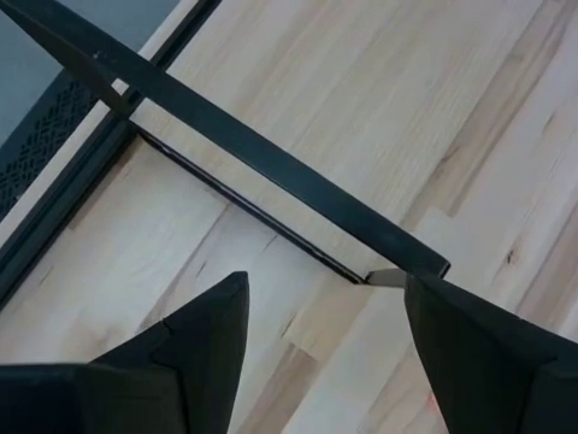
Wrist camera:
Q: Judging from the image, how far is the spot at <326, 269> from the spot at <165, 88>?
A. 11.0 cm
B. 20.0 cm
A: B
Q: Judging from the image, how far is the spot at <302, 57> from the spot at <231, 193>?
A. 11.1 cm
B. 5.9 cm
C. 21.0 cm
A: A
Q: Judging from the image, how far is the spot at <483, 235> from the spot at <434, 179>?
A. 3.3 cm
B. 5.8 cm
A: B
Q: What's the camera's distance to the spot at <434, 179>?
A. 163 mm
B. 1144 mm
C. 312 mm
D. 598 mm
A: C
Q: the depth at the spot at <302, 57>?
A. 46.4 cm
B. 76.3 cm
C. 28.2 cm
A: C
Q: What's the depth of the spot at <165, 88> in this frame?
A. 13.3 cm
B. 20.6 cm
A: A
